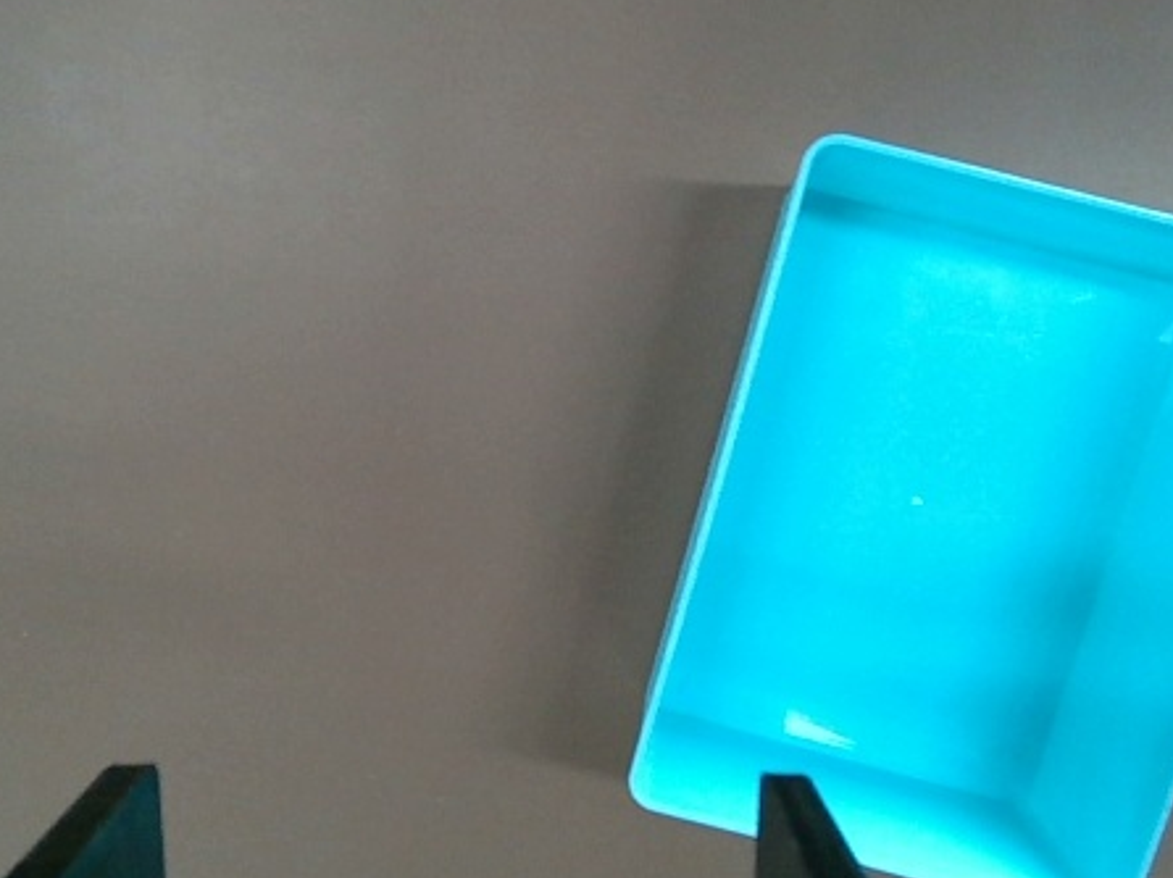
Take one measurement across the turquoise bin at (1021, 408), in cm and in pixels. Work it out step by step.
Real size ≈ 32.0 cm
Opposite edges: (896, 875), (1086, 196)
Size in the image = √((1086 - 896)² + (875 - 196)²) = 705 px
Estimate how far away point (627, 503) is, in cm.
56.6
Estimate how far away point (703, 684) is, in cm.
57.6
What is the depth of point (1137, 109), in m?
0.519
